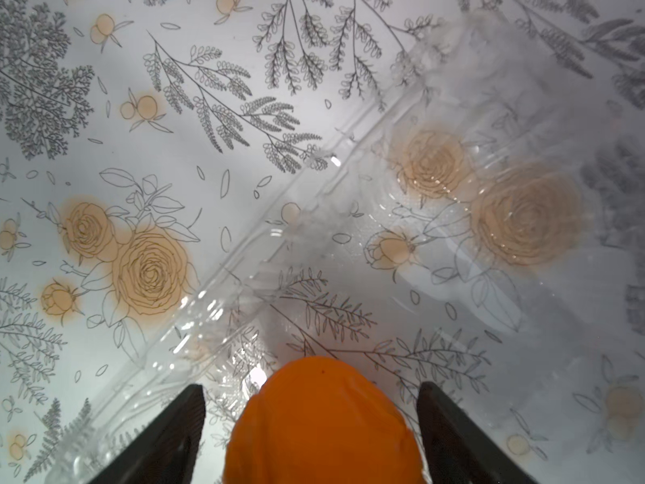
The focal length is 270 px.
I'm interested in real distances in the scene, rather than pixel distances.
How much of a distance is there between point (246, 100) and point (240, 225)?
56 millimetres

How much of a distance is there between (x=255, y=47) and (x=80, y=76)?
0.096m

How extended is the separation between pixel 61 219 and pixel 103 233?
0.027 meters

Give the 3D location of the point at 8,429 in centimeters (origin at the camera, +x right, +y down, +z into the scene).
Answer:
(-17.5, 9.7, 14.0)

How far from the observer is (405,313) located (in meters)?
0.122

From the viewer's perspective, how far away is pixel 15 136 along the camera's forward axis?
0.456 ft

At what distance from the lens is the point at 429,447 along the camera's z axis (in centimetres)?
8.8

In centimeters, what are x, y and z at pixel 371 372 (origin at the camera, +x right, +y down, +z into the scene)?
(2.2, 5.5, 12.3)

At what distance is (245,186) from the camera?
0.421 ft

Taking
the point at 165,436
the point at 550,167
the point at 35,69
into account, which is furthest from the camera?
the point at 35,69

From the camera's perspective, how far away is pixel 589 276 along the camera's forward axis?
0.116m

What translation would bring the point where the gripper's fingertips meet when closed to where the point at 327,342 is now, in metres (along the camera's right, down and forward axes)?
(0.007, -0.008, 0.030)

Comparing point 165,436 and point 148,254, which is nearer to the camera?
point 165,436

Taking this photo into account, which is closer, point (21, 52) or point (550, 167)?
point (550, 167)

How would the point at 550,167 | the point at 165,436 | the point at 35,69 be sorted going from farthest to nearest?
the point at 35,69 > the point at 550,167 > the point at 165,436

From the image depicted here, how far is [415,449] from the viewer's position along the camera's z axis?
8.3cm

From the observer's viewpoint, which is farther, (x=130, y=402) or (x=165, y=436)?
(x=130, y=402)

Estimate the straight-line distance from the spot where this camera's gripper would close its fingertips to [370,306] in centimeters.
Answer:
4.6

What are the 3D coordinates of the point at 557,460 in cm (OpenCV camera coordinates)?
(9.6, 8.4, 11.7)

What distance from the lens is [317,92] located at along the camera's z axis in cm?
12.5

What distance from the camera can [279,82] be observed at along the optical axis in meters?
0.127

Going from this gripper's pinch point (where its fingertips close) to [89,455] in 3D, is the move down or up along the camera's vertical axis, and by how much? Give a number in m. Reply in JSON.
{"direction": "down", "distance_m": 0.054}

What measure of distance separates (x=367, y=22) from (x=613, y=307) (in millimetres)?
151

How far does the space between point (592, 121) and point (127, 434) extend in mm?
252

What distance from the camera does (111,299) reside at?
134 mm

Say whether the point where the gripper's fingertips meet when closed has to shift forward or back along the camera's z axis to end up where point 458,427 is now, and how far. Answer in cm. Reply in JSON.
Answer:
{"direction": "back", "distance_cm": 2.0}

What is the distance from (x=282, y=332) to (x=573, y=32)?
0.556ft
